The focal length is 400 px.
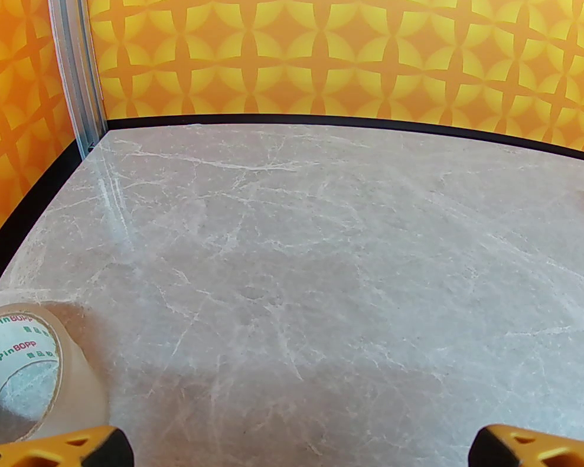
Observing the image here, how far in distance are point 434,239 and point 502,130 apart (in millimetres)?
257

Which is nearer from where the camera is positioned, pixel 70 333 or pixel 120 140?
pixel 70 333

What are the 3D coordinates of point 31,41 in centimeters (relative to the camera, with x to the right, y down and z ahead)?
(-27.1, -20.5, 30.2)

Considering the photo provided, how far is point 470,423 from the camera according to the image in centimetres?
17.0

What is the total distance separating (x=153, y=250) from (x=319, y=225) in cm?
11.8

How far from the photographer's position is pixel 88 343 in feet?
0.670

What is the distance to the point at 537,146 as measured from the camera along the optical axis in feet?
1.398

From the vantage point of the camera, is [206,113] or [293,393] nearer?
[293,393]

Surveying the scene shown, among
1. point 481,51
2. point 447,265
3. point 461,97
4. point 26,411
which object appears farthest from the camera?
point 461,97

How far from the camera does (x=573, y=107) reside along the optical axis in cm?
39.0

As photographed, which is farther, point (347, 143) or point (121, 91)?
point (121, 91)

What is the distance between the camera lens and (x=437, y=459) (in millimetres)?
157

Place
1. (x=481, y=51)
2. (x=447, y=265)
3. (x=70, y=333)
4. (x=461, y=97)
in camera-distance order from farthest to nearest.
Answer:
(x=461, y=97), (x=481, y=51), (x=447, y=265), (x=70, y=333)

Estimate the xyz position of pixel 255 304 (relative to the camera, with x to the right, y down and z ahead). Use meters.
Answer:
(-0.021, 0.042, 0.231)

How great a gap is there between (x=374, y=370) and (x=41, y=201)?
36.4 cm

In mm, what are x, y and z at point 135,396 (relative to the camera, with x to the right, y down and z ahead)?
(-81, 84, 182)

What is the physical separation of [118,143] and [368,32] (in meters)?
0.290

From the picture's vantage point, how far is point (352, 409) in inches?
7.09

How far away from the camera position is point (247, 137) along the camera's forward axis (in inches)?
15.26

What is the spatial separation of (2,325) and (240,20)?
1.172 ft

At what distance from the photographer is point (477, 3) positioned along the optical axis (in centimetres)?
33.4

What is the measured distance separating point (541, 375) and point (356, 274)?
5.33 inches

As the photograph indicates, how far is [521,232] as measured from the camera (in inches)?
11.12
